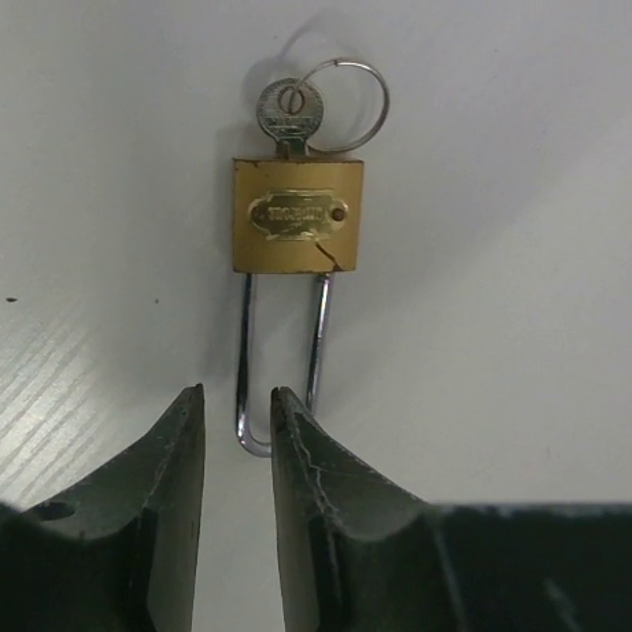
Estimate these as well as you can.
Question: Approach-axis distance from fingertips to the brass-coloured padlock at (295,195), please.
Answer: Around 0.027 m to go.

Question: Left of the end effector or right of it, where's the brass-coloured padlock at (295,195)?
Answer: Hmm, right.

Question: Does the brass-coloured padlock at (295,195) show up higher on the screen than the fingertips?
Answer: Yes.

